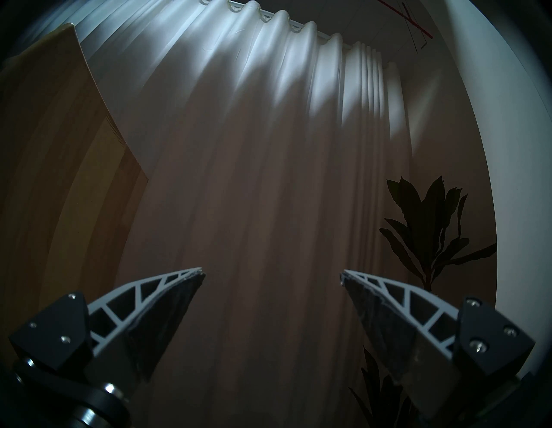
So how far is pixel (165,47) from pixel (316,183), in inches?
Around 47.4 in, point to point.
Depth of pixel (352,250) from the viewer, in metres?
Approximately 0.999 m.
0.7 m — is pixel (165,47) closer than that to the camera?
Nope.
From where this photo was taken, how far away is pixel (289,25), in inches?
53.2 in or so.
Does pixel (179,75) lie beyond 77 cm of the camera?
Yep.
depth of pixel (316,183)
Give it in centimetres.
The camera is 103.9 cm from pixel (316,183).
